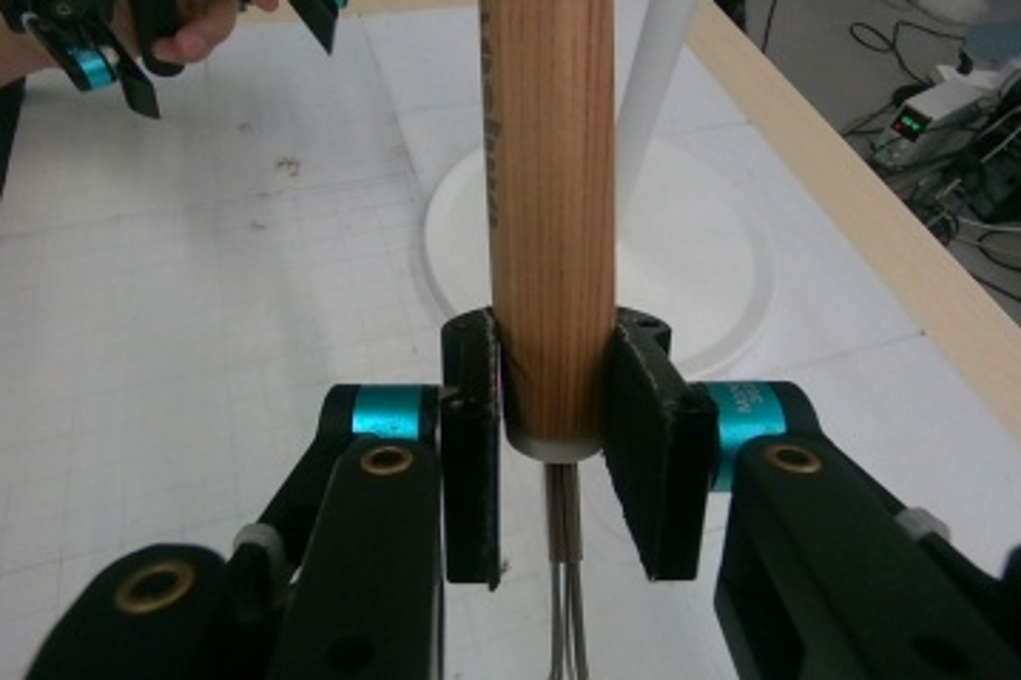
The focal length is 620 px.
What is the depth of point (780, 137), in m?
0.46
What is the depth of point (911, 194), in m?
1.35
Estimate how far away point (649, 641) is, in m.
0.25
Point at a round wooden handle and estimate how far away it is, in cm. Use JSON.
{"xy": [547, 32], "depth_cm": 8.0}
